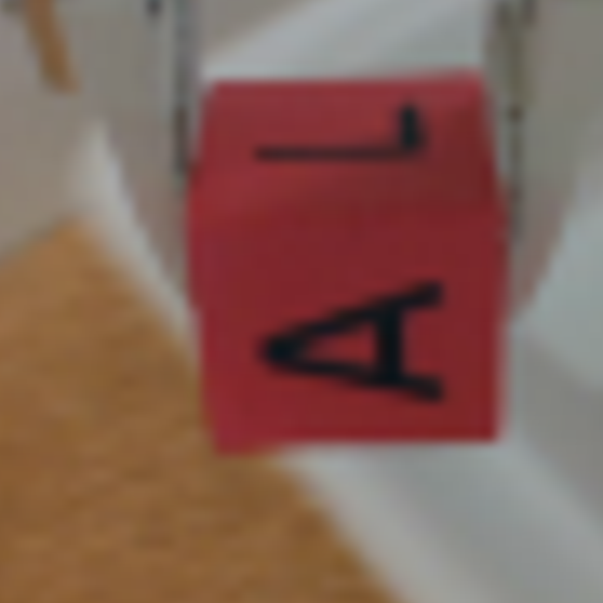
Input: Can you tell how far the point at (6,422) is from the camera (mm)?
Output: 402 millimeters
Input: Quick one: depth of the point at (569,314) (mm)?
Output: 379 millimeters
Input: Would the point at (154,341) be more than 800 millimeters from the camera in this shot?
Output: no
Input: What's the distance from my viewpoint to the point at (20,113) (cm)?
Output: 40.3 centimeters
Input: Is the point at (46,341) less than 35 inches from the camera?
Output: yes
